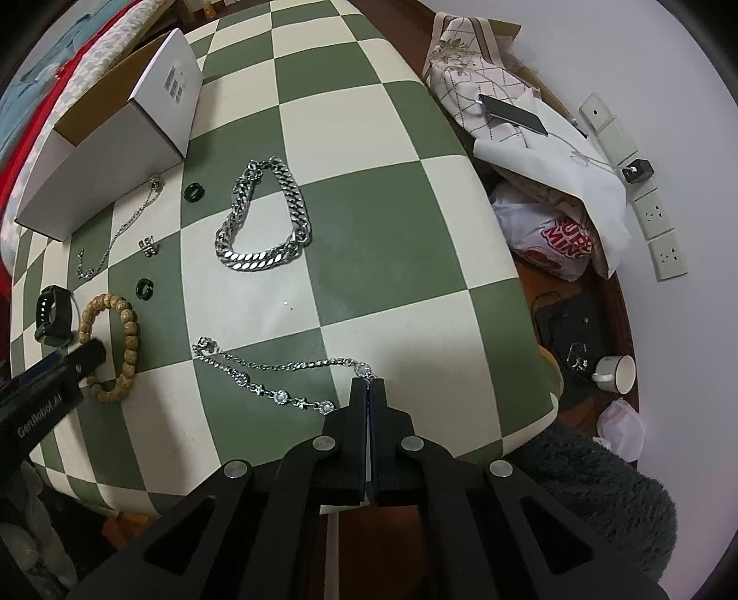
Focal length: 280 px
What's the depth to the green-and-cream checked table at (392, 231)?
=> I'd say 14.1 cm.
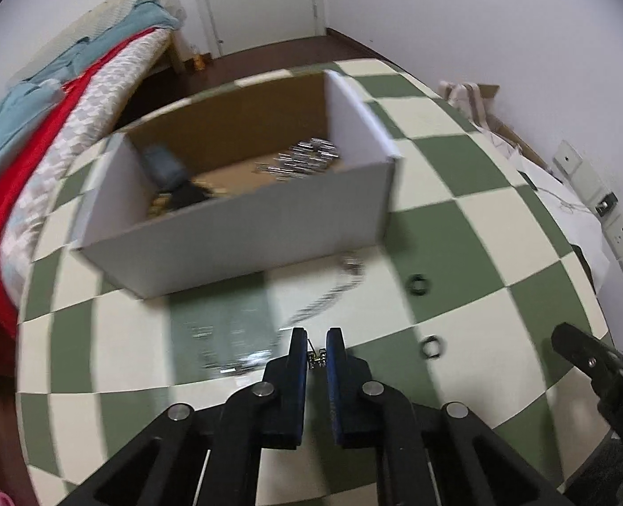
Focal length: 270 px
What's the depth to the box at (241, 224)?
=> I'd say 13.0 cm.
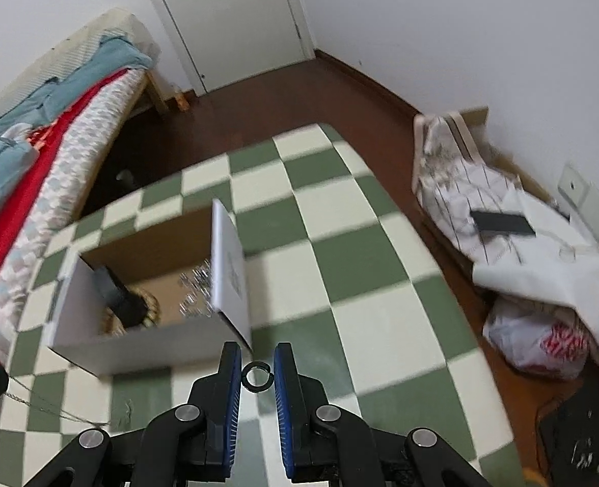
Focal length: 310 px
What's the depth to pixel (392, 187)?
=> I'd say 101.9 cm.
